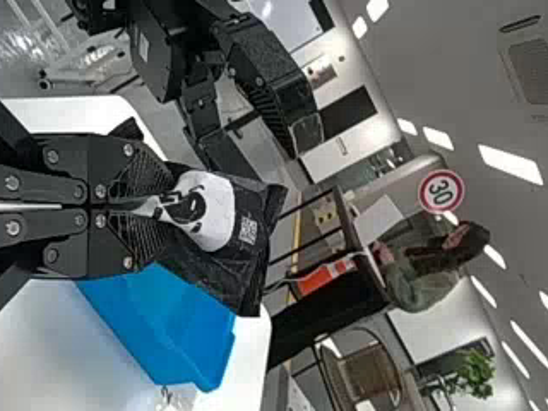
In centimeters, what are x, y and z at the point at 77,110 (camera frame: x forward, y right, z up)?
(58.0, -30.0, 14.6)

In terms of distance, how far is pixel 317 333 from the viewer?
191.9 centimetres

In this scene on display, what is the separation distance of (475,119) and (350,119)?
8.204 feet

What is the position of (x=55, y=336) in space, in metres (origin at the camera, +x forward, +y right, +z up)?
(0.371, -0.213, -0.128)

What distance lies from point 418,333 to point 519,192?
4.124 m

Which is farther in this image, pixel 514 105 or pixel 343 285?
pixel 514 105

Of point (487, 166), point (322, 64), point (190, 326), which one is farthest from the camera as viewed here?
point (322, 64)

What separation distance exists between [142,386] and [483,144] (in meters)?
4.468

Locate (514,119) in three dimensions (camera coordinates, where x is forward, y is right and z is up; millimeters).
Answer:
(3276, 2196, 790)

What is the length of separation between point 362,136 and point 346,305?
15.931 ft

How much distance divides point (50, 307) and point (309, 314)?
171.9cm

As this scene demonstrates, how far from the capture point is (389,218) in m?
1.783

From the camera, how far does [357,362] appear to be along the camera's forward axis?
2.478 meters

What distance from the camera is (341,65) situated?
6.029 m

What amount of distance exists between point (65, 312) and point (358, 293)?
5.422 feet

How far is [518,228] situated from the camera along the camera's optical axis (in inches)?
166.49

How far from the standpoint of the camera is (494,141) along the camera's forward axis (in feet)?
12.537

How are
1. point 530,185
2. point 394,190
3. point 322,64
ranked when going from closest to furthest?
point 530,185 < point 394,190 < point 322,64

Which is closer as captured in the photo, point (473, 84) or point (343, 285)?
point (343, 285)

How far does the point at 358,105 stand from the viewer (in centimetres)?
615.6

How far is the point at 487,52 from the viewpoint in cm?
315.9

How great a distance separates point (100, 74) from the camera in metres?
2.186

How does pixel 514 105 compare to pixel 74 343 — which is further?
pixel 514 105
